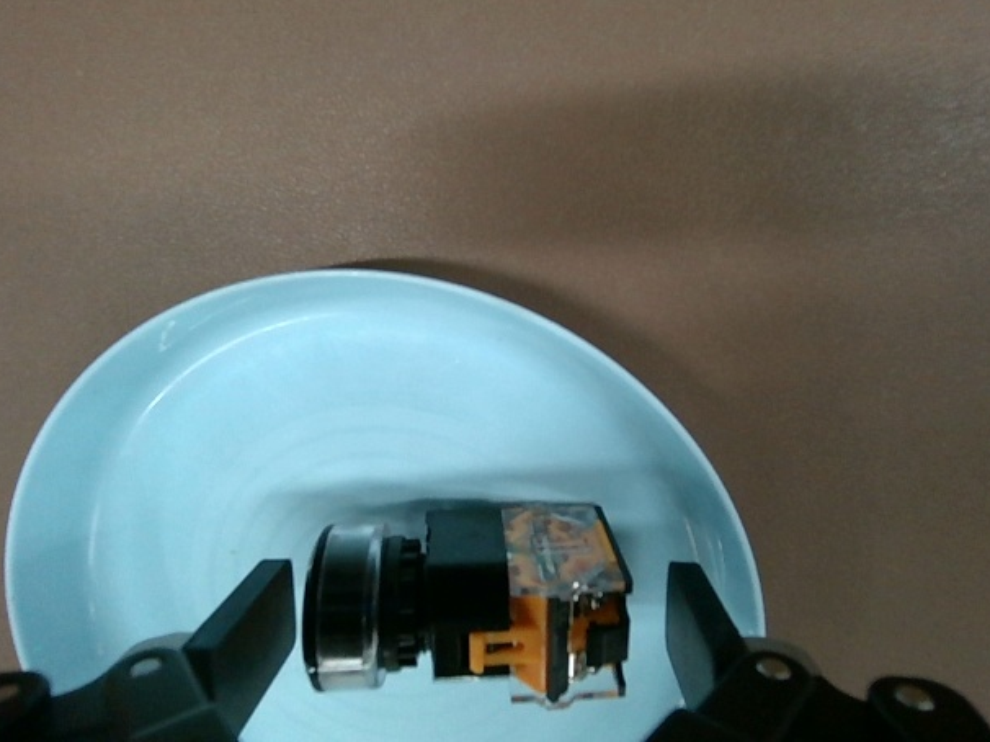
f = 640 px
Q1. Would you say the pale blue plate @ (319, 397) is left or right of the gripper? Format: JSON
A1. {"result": "left"}

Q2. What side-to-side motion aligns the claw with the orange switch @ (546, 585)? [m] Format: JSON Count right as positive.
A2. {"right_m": 0.016}

